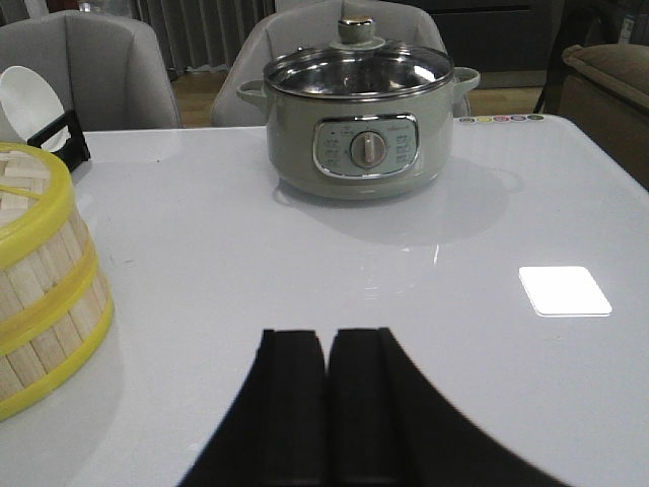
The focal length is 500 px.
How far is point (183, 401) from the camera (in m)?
0.382
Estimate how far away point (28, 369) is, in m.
0.375
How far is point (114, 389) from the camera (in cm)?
39.5
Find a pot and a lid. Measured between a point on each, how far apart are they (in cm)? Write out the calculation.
Pot: pixel (357, 109), depth ≈ 53.3 cm
Lid: pixel (361, 66), depth ≈ 59.8 cm
Offset across the image ≈ 6.7 cm
Depth offset = 59.8 - 53.3 = 6.5 cm
Straight-line distance = √(offset across the image² + depth offset²) = √(6.7² + 6.5²) = 9.3 cm
